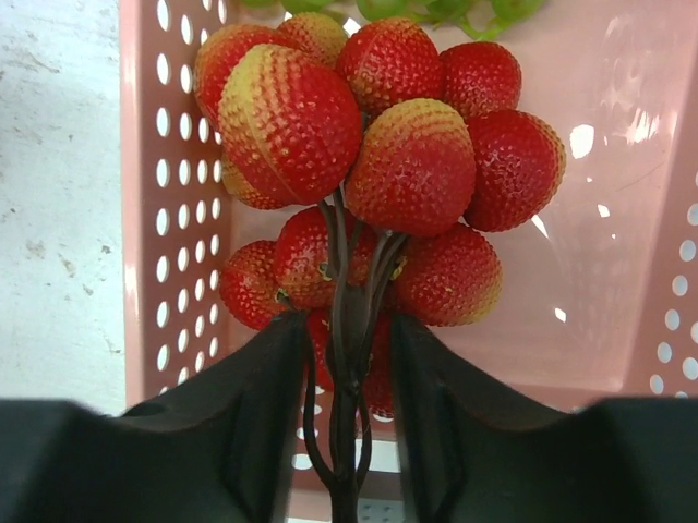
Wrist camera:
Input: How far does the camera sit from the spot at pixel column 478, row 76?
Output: Approx. 6.4 inches.
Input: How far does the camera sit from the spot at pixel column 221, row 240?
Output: Approx. 7.8 inches.
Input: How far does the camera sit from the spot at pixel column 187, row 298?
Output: Approx. 6.7 inches.
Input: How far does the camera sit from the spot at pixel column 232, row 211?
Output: Approx. 8.2 inches.
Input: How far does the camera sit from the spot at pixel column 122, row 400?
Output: Approx. 9.3 inches.
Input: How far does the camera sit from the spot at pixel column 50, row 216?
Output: Approx. 8.6 inches.
